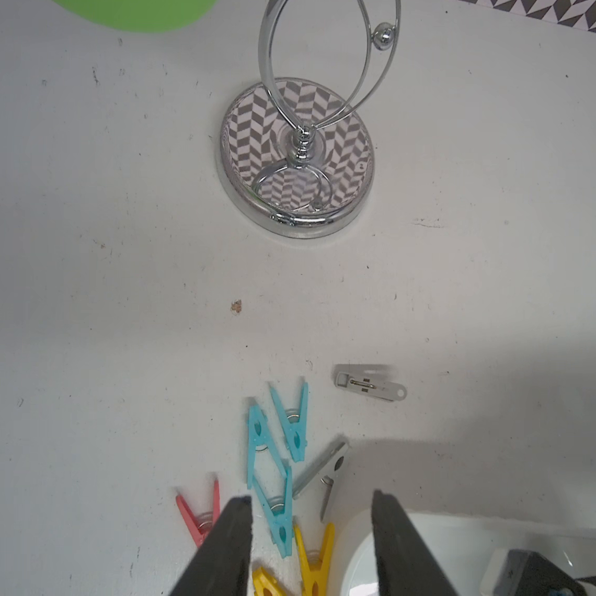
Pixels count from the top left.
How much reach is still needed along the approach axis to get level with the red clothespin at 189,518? ~9.5 centimeters
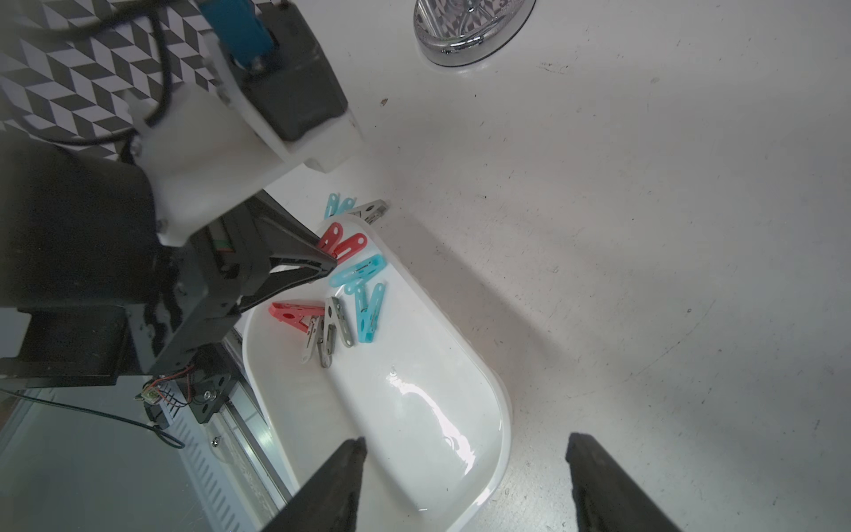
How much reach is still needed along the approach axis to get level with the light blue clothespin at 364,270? ~20.9 centimeters
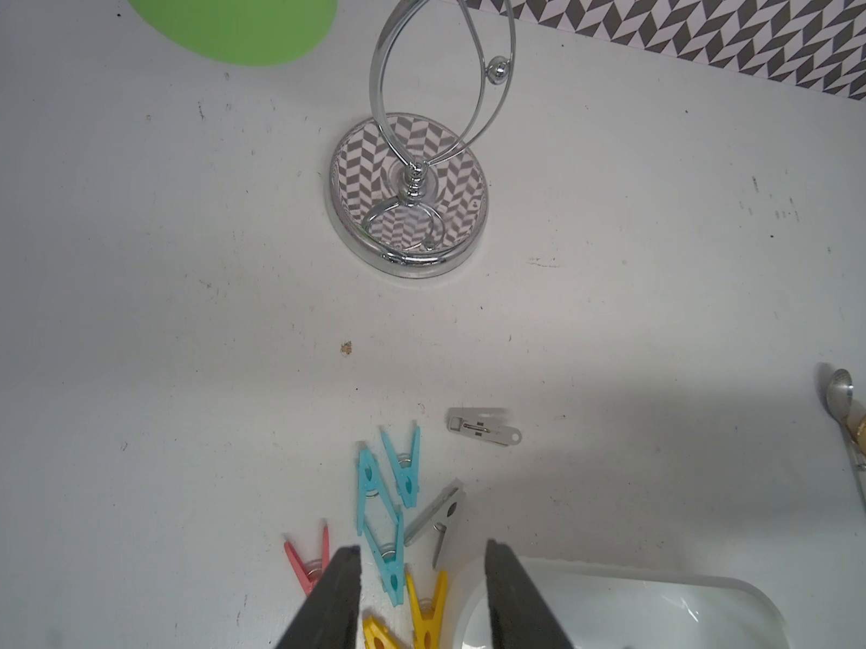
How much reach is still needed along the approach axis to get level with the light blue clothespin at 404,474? ~14.4 centimeters
